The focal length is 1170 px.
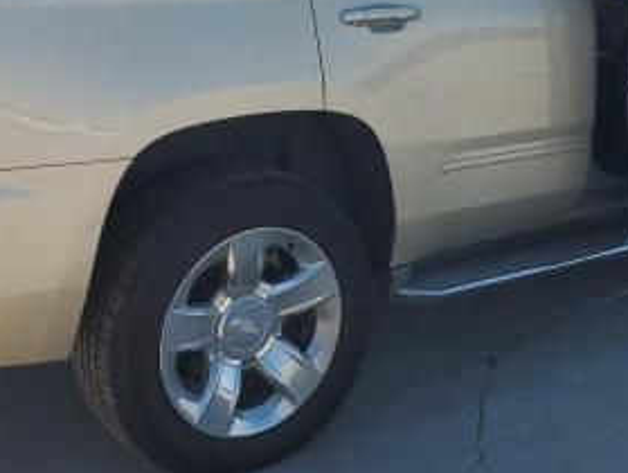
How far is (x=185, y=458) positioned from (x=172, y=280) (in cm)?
54

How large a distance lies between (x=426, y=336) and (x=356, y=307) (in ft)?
3.43

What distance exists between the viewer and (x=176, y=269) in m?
3.20

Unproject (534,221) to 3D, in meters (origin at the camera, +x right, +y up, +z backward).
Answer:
(0.81, 0.06, -4.28)

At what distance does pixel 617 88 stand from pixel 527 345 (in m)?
1.04

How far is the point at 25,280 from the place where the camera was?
119 inches

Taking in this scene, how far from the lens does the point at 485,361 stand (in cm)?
436

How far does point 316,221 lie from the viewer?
3.44 metres

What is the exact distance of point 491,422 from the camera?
3875mm

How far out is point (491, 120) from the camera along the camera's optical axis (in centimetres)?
386

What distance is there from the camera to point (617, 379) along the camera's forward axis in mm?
4191

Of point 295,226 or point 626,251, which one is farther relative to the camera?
point 626,251

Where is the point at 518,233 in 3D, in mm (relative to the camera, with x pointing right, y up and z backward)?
(746, 14, -4269)

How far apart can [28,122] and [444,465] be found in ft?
5.33

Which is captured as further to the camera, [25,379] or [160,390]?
[25,379]

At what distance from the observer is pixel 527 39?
3.89 metres

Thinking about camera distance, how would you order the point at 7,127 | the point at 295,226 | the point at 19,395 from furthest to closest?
1. the point at 19,395
2. the point at 295,226
3. the point at 7,127

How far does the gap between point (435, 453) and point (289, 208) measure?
915 millimetres

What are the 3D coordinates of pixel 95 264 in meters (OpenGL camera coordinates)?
(-0.60, -0.07, -3.22)

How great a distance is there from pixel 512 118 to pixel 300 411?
1.21m

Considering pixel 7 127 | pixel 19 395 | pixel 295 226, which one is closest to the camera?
pixel 7 127

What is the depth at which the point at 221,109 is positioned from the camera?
3.20 meters

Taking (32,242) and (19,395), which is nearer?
(32,242)
